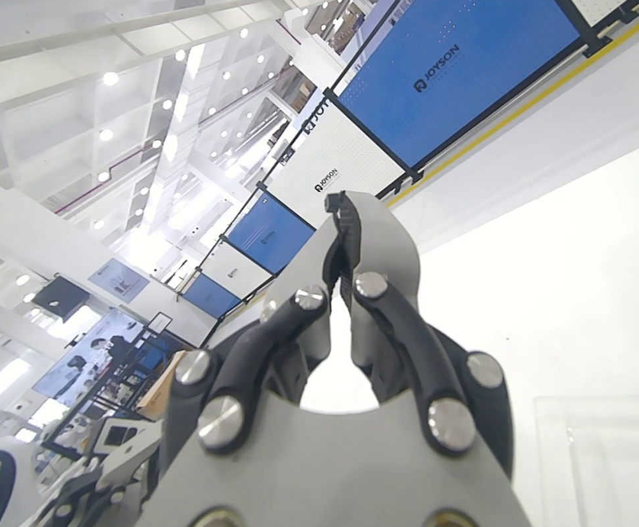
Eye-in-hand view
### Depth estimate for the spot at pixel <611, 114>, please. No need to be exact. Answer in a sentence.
I'd estimate 4 ft.

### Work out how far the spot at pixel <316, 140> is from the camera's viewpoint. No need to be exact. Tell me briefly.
Estimated at 8 ft.

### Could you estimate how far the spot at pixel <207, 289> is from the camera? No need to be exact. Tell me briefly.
16 ft from the camera.

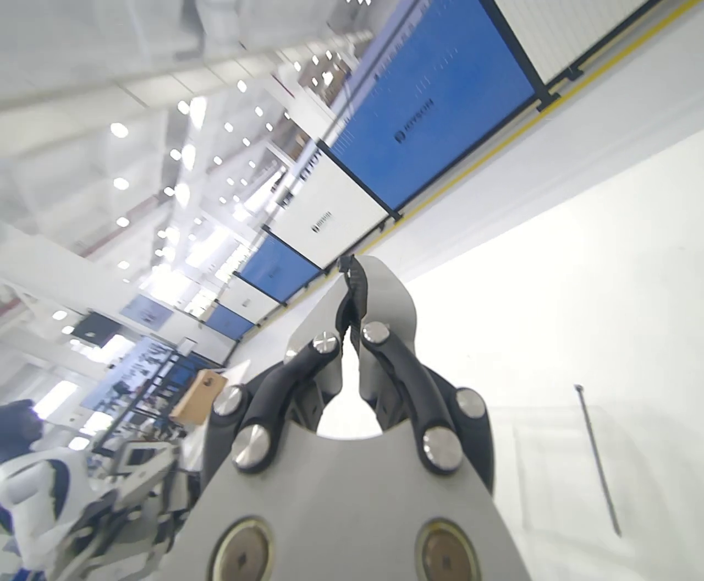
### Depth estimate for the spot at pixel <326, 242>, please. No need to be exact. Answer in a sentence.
I'd estimate 10 ft.

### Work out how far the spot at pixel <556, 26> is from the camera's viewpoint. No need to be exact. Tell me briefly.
Estimated at 4 ft.

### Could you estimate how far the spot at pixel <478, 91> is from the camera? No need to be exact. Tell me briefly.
6 ft from the camera.

